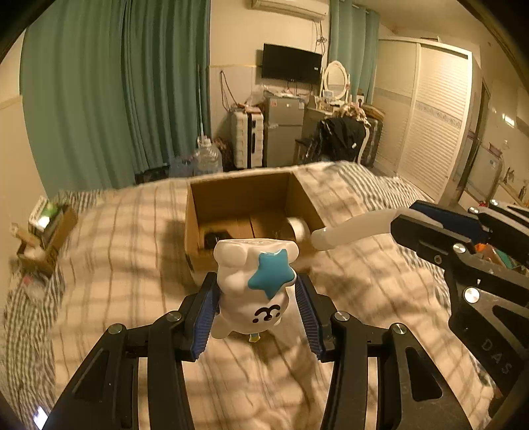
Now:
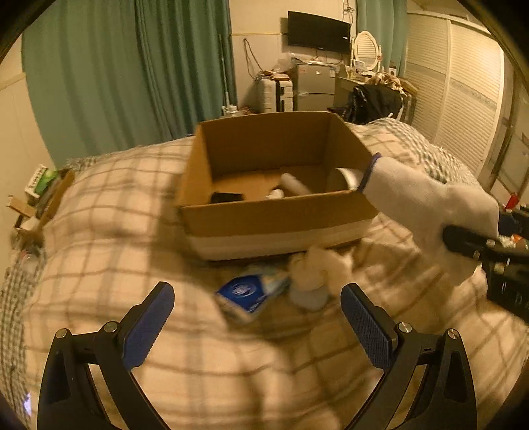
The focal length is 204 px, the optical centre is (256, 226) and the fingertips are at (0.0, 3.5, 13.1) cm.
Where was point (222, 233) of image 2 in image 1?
[212, 269]
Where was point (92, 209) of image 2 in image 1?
[109, 249]
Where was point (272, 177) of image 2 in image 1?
[243, 222]
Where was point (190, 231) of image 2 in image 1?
[191, 269]
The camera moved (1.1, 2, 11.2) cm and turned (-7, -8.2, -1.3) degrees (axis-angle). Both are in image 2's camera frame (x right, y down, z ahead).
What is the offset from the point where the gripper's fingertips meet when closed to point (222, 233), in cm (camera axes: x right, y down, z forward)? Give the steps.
Match in image 1: (212, 269)
Lens distortion: too large to triangulate
Estimated depth ≈ 19.1 cm
Right of the camera = (x − centre x) × depth / focal length = (222 − 256) × 19.1 / 204 = -3.2 cm
Down from the camera = (y − centre y) × depth / focal length = (233 − 226) × 19.1 / 204 = 0.7 cm
From the fingertips = (right, down, depth) − fingertips = (-3.2, 0.7, 19.1) − (0.0, 3.5, 13.1) = (-3.2, -2.8, 6.0) cm
Between the fingers? no
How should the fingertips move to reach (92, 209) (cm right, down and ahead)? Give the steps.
Match in image 1: (109, 249)
Lens distortion: too large to triangulate
Estimated depth ≈ 21.4 cm
Right of the camera ≈ -22.8 cm
Down from the camera ≈ -2.4 cm
From the fingertips = (right, down, depth) − fingertips = (-22.8, -2.4, 21.4) − (0.0, 3.5, 13.1) = (-22.8, -5.9, 8.3) cm
Between the fingers? no
